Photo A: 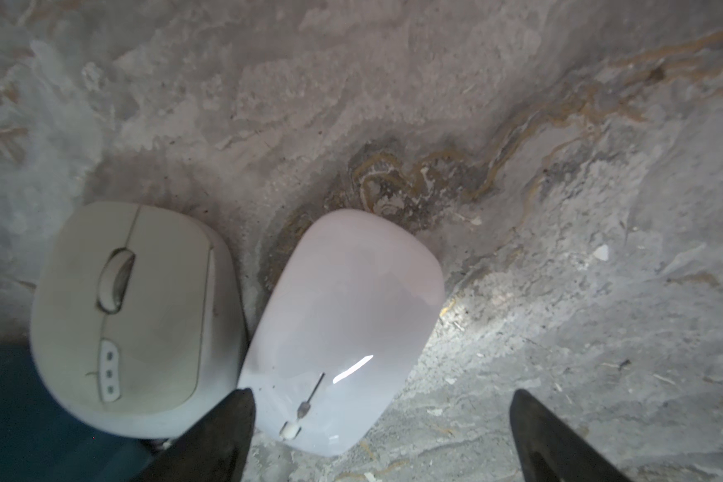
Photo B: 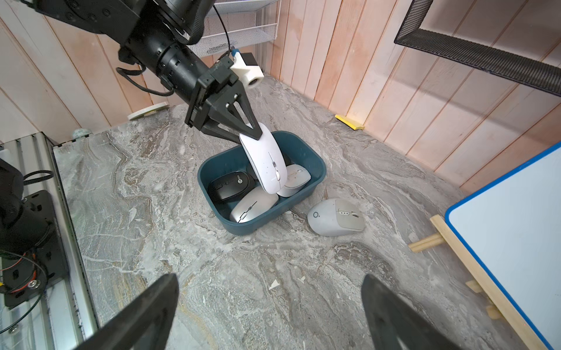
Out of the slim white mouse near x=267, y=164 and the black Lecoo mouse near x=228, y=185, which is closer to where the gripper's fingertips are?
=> slim white mouse
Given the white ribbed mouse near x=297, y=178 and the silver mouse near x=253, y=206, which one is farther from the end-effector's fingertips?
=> white ribbed mouse
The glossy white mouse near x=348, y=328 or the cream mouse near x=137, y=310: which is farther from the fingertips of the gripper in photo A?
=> cream mouse
